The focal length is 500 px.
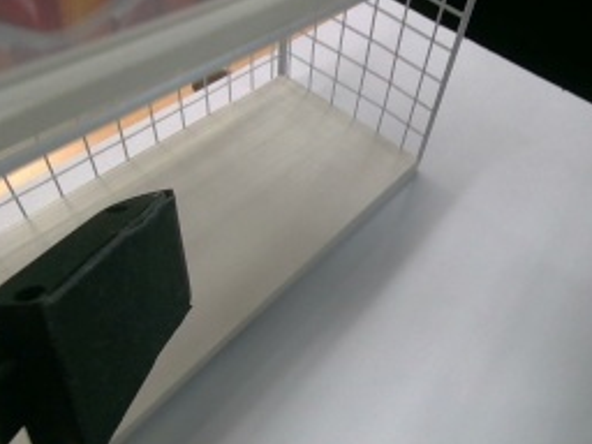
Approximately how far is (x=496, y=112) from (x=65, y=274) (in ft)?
1.566

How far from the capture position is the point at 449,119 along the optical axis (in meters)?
0.463

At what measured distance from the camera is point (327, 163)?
39.3cm

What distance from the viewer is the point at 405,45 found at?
52.8 centimetres

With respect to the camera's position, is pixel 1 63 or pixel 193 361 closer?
pixel 1 63

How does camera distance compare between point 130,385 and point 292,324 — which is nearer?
point 130,385

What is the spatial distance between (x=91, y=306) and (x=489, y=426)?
10.80 inches

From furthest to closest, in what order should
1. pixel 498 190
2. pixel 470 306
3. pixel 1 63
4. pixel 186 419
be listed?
pixel 498 190 > pixel 470 306 > pixel 186 419 > pixel 1 63

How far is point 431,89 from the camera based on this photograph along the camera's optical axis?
486 mm

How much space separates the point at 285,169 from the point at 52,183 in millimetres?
160

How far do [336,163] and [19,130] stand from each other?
28.0 cm

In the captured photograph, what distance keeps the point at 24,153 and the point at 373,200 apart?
0.265m

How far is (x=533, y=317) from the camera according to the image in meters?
0.331

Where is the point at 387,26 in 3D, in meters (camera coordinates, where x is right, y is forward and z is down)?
(0.101, 0.543, -0.214)

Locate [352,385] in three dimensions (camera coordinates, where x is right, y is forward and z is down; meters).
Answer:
(0.034, 0.297, 0.098)

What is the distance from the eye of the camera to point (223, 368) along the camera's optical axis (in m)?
0.301

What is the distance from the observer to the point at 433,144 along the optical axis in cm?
43.9

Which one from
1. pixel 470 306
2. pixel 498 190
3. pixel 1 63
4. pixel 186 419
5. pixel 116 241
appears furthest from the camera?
pixel 498 190

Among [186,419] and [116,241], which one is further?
[186,419]

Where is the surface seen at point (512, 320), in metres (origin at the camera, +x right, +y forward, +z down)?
(0.150, 0.330, 0.068)

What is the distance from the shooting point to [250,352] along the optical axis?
308 mm

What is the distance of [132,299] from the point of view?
0.086 meters

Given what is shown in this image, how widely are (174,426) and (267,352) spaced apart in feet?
0.209
